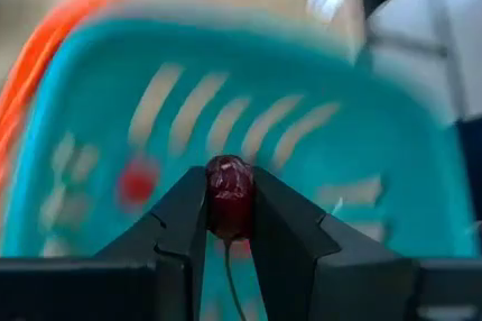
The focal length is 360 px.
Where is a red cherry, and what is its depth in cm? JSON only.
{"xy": [230, 174], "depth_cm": 9.4}
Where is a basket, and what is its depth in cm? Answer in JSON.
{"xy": [182, 83], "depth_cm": 20.0}
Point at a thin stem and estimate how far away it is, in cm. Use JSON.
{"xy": [234, 294], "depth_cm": 21.7}
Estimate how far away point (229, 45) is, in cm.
16.8
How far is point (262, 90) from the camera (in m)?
0.207
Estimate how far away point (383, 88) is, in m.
0.195
